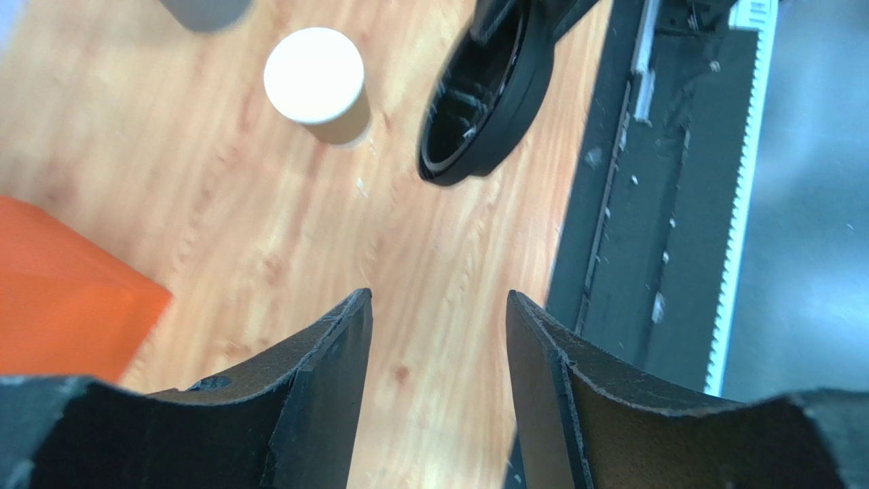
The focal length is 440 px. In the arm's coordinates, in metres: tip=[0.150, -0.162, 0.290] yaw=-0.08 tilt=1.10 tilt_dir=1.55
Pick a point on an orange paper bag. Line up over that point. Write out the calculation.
Orange paper bag: pixel (83, 306)
Spot straight below the gripper: (471, 334)
Offset right in the image ~ -0.315 m
Offset up in the image ~ 0.015 m
Image right, in the arm's axes = (cos(yaw), sin(yaw)) = (cos(-0.08), sin(-0.08)) = (0.997, -0.080)
Image up, in the arm's axes = (-sin(yaw), cos(yaw)) = (0.080, 0.997)
Move = offset right * image right + offset up * image up = -0.315 * (0.997, -0.080) + 0.015 * (0.080, 0.997) = (-0.313, 0.040) m
New position = tip + move = (0.150, -0.162) + (-0.313, 0.040) = (-0.163, -0.122) m
Distance to move = sqrt((-0.313)**2 + 0.040**2) = 0.316 m
Already lined up (within 0.02 m)? 0.316 >= 0.02, so no
